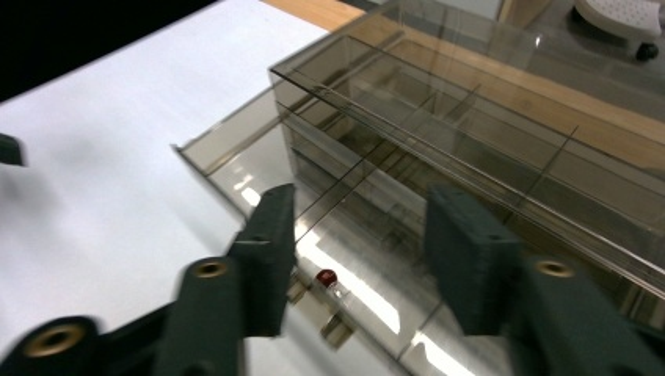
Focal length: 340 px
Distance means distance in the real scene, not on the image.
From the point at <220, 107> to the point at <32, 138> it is 19.2 cm.
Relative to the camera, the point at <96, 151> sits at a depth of 32.7 cm.
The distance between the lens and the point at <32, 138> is 34.4 cm.
